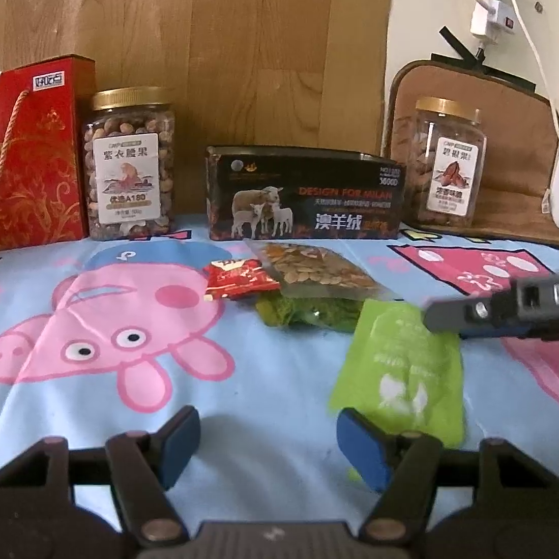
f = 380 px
Input: What's the straight distance from the dark box at 305,194 over to the dark green packet at 305,313?
(a) 17.1 cm (b) 75.6 cm (c) 36.0 cm
Output: (a) 17.1 cm
Input: Please tell me how long the small red packet at 239,278 is.
(a) 6.2 cm (b) 4.0 cm
Output: (b) 4.0 cm
Input: Which of the cartoon-print sheet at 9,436 and the dark green packet at 305,313 is the camera farther from?
(a) the dark green packet (b) the cartoon-print sheet
Output: (a) the dark green packet
Input: What is the distance between the camera and the dark box?
(a) 34.3 cm (b) 7.5 cm (c) 16.0 cm (d) 73.1 cm
Output: (a) 34.3 cm
Input: Find the distance between the small red packet at 239,278 and the red gift bag at 4,155.
(a) 28.6 cm (b) 16.9 cm
Output: (a) 28.6 cm
